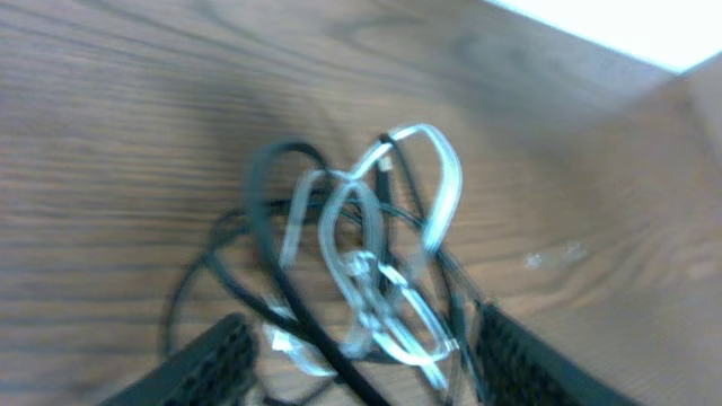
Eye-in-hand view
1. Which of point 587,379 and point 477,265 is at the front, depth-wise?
point 587,379
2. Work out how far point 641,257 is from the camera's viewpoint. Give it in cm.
40.6 cm
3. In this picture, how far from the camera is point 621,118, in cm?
49.2 cm
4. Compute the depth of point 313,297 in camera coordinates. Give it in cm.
22.2 cm
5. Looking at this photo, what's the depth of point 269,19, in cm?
27.3 cm
